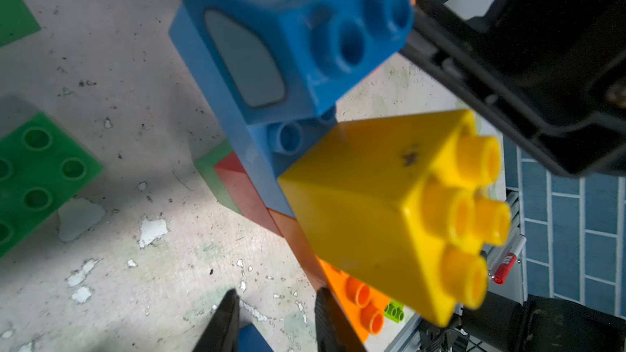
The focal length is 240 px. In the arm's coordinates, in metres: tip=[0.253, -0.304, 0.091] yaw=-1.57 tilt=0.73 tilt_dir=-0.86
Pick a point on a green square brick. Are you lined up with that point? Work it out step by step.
Green square brick: pixel (8, 189)
Going straight down, the gripper lands at: (211, 235)
Offset right in the image ≈ -0.087 m
Offset up in the image ≈ 0.038 m
Image right, in the arm's axes = (cos(yaw), sin(yaw)) = (cos(-1.57), sin(-1.57)) = (0.001, -1.000)
Image up, in the arm's axes = (-sin(yaw), cos(yaw)) = (1.000, 0.001)
Move = offset right * image right + offset up * image up = -0.087 * (0.001, -1.000) + 0.038 * (1.000, 0.001) = (0.038, 0.087) m
New position = tip + move = (0.253, -0.304) + (0.038, 0.087) = (0.291, -0.217) m
Length of the move = sqrt(0.038^2 + 0.087^2) = 0.095 m
Lined up (within 0.02 m)? 0.095 >= 0.02, so no
